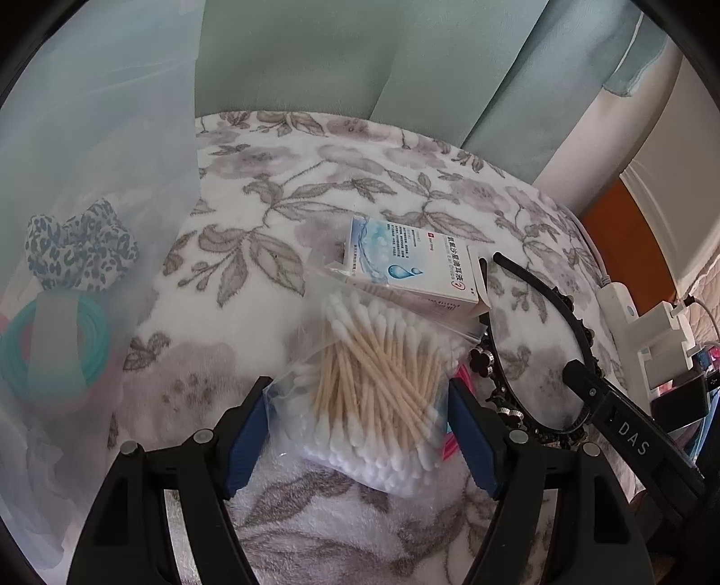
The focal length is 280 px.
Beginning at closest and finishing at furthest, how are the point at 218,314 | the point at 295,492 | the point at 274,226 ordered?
the point at 295,492 < the point at 218,314 < the point at 274,226

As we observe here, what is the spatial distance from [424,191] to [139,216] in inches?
8.18

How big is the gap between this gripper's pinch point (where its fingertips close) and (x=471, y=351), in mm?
63

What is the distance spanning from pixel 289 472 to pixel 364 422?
0.040 metres

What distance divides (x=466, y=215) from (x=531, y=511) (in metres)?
0.218

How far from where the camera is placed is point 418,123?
9.45 inches

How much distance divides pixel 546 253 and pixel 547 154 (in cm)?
16.5

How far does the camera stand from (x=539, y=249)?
0.720 feet

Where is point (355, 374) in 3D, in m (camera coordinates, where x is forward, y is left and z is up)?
(0.104, 0.001, -0.025)

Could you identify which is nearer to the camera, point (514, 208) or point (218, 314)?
point (218, 314)

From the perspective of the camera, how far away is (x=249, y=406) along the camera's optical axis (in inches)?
3.56

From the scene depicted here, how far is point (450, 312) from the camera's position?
0.443 ft

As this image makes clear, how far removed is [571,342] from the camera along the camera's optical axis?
168 mm

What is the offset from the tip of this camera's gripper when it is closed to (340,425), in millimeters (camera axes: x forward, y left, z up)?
(-36, 6, -8)

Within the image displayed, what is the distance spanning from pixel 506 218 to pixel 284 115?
25.0 centimetres

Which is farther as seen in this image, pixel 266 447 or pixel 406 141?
pixel 406 141

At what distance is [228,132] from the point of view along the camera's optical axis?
0.219m

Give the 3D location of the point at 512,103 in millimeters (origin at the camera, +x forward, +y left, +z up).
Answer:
(193, -160, 213)

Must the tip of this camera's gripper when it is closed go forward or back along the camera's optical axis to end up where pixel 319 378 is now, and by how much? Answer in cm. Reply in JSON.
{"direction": "back", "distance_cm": 2.7}

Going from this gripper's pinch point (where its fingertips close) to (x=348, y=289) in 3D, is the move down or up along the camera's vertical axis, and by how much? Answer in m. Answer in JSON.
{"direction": "up", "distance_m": 0.044}

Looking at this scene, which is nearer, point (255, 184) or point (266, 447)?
point (266, 447)

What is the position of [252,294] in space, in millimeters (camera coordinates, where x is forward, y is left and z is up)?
(136, 55, 8)

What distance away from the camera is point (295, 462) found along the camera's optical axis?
100mm

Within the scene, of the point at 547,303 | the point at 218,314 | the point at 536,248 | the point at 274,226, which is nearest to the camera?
the point at 218,314

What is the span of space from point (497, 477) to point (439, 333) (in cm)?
7.1

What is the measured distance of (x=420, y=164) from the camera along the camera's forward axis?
24.3 centimetres

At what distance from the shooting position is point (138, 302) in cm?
11.3
